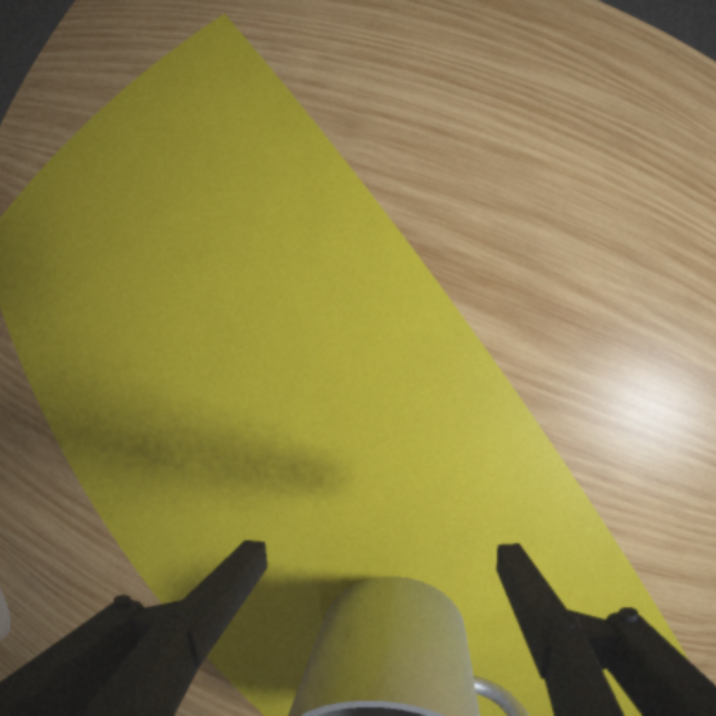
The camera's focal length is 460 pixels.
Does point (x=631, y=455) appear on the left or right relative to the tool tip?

right

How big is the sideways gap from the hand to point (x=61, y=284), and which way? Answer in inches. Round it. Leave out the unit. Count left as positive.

8

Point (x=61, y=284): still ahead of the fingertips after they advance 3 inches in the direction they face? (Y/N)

Y

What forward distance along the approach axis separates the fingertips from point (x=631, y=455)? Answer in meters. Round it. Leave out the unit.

0.09

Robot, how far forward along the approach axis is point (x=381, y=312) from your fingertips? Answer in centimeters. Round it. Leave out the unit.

9

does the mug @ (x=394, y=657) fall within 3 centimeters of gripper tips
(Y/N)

N

